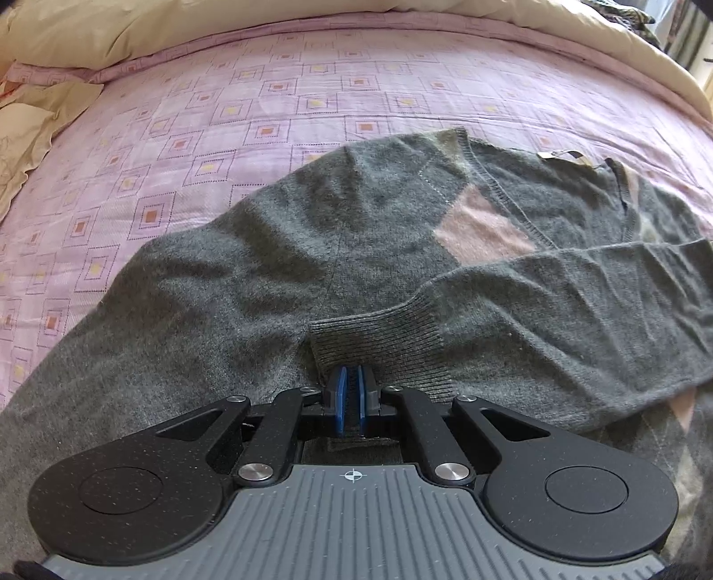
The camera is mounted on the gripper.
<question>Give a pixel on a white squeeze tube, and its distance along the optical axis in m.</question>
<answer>White squeeze tube not found</answer>
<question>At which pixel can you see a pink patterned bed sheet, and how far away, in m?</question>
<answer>(267, 111), 0.27 m</answer>
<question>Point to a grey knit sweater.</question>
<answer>(276, 267)</answer>
